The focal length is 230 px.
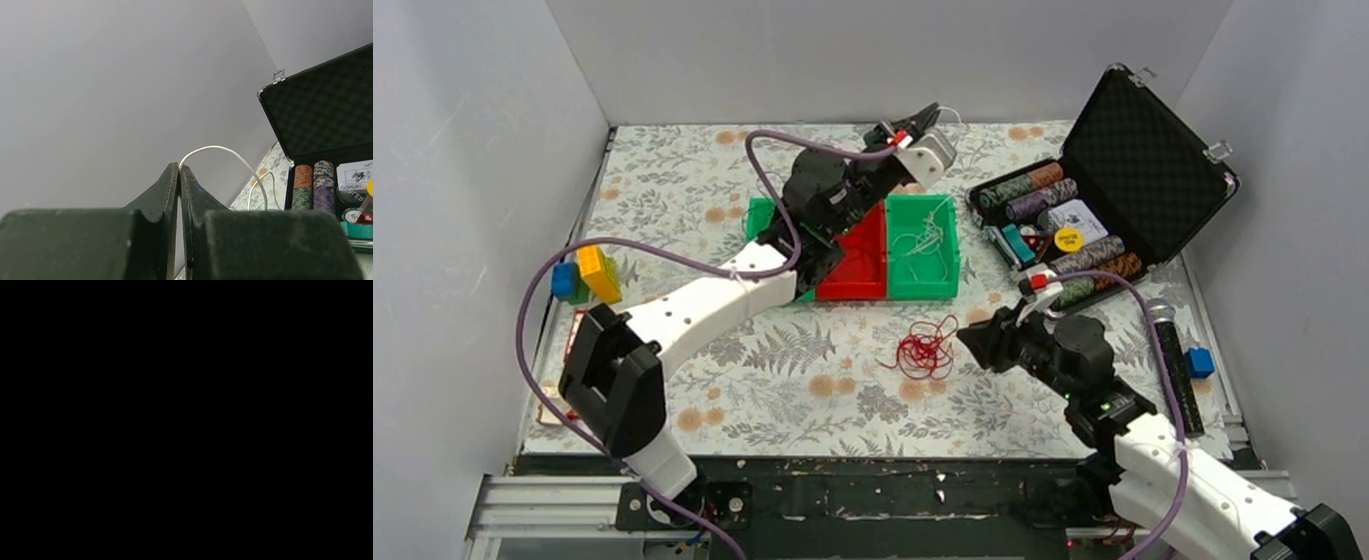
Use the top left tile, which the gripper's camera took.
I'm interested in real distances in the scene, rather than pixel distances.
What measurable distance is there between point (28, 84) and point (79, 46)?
12.3cm

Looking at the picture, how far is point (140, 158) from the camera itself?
1.756 feet

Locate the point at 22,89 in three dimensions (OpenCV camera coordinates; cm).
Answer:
(-29.6, -9.8, 42.0)

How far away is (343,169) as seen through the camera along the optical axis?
488 mm

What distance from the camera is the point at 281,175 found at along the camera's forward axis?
2.051 feet

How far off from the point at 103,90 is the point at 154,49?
158mm

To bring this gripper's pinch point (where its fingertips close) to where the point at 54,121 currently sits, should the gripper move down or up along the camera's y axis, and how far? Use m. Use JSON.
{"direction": "up", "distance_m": 0.058}

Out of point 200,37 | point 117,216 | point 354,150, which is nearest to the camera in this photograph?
point 117,216

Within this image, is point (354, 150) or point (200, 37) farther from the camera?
point (200, 37)

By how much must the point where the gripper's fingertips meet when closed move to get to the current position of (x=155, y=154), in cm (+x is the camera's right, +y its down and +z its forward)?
(-6.3, 1.1, 40.3)

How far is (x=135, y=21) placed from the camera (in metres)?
0.509

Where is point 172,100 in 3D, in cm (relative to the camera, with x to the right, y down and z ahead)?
(-2.2, -10.2, 56.5)

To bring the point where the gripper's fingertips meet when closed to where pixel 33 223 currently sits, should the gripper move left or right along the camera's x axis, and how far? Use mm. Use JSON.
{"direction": "left", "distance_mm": 20}

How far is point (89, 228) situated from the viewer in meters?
0.032

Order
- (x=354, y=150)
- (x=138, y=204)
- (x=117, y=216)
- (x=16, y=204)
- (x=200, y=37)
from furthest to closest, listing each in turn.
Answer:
(x=200, y=37), (x=354, y=150), (x=16, y=204), (x=138, y=204), (x=117, y=216)

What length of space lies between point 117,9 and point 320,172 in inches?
22.42

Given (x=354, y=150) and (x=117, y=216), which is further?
(x=354, y=150)

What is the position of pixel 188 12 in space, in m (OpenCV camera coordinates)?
(0.017, -0.324, 0.568)

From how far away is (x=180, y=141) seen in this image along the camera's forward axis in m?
0.585

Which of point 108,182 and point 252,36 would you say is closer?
point 108,182

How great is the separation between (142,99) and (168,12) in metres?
0.220

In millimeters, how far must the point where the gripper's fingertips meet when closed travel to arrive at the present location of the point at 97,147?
382

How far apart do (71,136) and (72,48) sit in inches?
6.91

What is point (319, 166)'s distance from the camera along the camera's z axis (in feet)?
1.681

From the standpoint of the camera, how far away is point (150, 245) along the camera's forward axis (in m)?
0.043

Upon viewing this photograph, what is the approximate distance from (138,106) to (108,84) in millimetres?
78

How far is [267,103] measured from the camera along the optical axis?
543 mm
